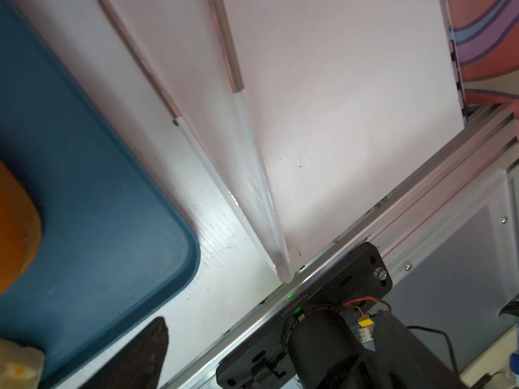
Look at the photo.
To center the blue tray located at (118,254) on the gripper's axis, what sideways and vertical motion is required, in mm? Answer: Left 113 mm / down 22 mm
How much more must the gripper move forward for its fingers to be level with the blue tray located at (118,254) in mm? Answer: 70 mm
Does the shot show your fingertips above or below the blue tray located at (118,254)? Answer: Below
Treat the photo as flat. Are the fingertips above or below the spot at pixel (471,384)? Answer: Above
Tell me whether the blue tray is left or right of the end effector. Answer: Left
